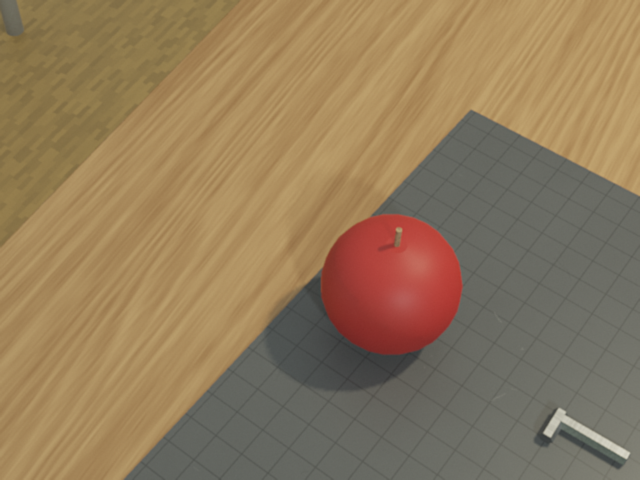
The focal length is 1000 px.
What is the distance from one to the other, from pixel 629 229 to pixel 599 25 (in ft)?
0.52

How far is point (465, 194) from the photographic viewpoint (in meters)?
0.52

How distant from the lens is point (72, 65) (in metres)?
1.54

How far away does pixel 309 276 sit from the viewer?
48.3 centimetres

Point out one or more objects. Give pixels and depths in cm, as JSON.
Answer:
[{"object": "hex key", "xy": [581, 434], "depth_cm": 42.8}]

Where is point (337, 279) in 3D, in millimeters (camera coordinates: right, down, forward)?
(7, 17, 425)

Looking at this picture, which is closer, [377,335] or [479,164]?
[377,335]

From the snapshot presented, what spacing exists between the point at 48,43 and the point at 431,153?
3.838 ft

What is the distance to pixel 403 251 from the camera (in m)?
0.42

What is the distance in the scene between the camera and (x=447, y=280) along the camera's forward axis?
423mm

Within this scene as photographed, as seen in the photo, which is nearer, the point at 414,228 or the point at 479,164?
the point at 414,228

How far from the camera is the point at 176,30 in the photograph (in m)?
1.59

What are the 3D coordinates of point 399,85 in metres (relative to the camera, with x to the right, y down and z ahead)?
(0.045, -0.087, 0.567)

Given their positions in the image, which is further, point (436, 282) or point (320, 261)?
point (320, 261)

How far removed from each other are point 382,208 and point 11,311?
0.19 meters

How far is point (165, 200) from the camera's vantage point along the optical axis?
510mm

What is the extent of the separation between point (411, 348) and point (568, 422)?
74 mm

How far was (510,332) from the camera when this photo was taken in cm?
46.5
